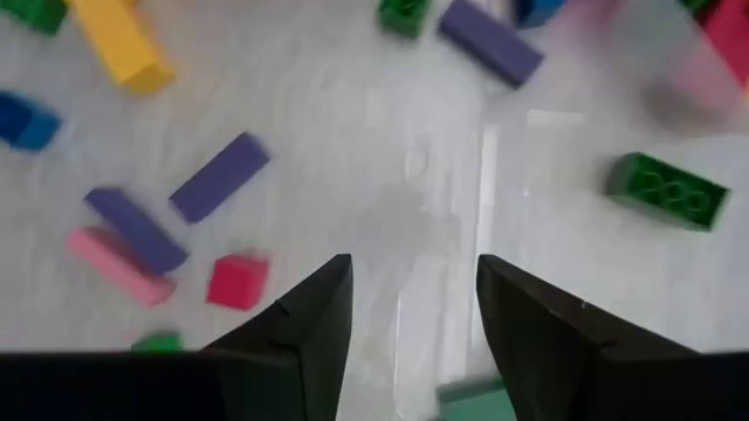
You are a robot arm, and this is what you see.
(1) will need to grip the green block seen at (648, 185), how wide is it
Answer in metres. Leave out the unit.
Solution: 0.034
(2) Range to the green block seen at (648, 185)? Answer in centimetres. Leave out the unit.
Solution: 25.7
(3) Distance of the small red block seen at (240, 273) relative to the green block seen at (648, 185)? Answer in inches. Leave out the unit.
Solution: 11.2
